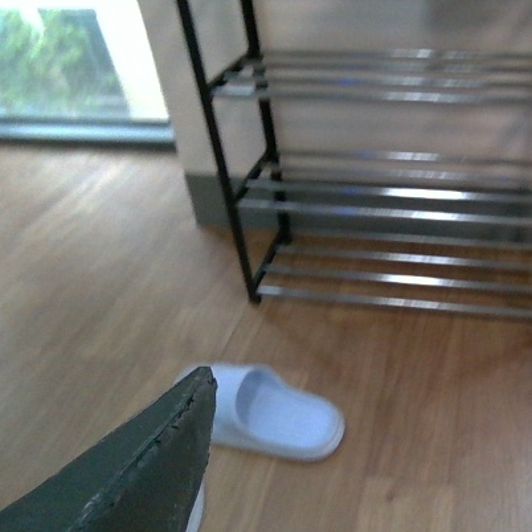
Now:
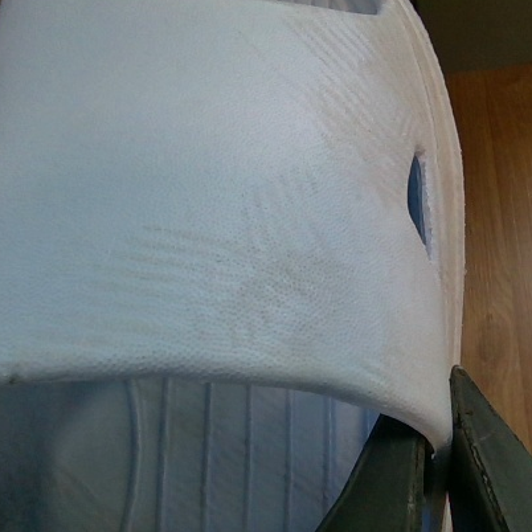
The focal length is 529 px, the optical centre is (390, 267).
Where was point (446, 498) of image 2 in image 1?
on the gripper
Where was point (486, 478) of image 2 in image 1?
on the gripper
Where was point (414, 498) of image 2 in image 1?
on the gripper
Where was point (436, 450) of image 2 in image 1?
on the gripper
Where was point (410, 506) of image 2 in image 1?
on the gripper
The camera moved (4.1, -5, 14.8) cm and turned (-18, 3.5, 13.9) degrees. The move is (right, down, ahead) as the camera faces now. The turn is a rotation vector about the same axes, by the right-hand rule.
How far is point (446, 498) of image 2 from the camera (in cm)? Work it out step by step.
Same point in image 1: it moves with the camera, so can't triangulate
Depth by eye: about 8.6 cm
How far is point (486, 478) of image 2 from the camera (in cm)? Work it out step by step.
Same point in image 1: it moves with the camera, so can't triangulate
Depth by eye: about 7.0 cm
